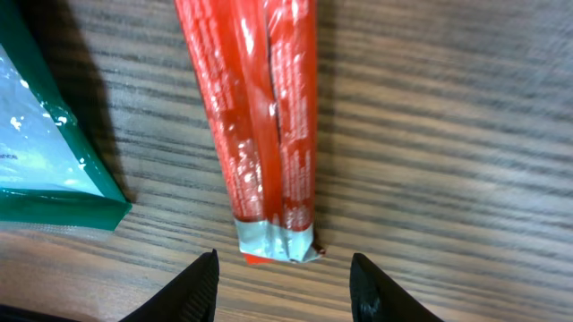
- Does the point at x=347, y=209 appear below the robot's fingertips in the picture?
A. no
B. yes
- A
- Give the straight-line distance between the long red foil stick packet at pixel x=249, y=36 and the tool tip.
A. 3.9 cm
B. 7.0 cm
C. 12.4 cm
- B
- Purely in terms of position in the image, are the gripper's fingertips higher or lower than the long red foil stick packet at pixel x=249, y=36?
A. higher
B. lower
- B
